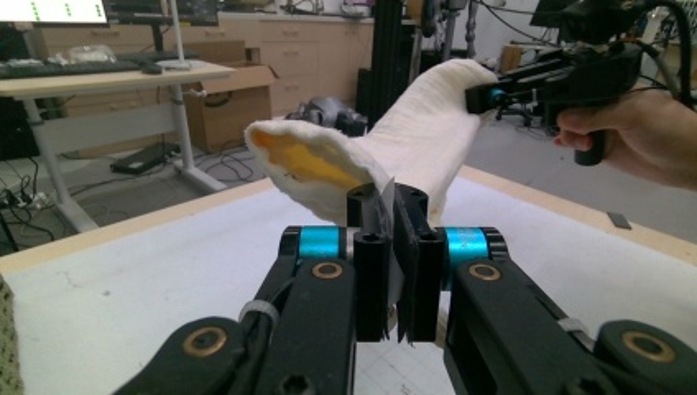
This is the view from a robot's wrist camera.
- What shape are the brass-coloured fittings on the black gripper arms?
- Round, like small rings
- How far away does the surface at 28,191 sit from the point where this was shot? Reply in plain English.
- Roughly 180.7 cm from the viewpoint.
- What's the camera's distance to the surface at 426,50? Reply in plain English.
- I'd estimate 389.5 cm.
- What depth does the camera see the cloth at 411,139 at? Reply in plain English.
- 27.0 cm.
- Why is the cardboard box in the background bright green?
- The cardboard box in the background is actually brown, not green.
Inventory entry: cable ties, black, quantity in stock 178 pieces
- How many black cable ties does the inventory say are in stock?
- The inventory lists 178 pieces of black cable ties in stock.
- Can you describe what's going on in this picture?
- A black gripper with bright blue parts reaches over a white-covered table and meets a cream fabric item with a yellowish inside. On the right, a person's hand holds another black device that grips the other end of the fabric. Behind them is a cluttered room with desks, drawers, a cardboard box and cables on the floor.
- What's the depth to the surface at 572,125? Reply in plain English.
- Somewhere near 31.7 cm.
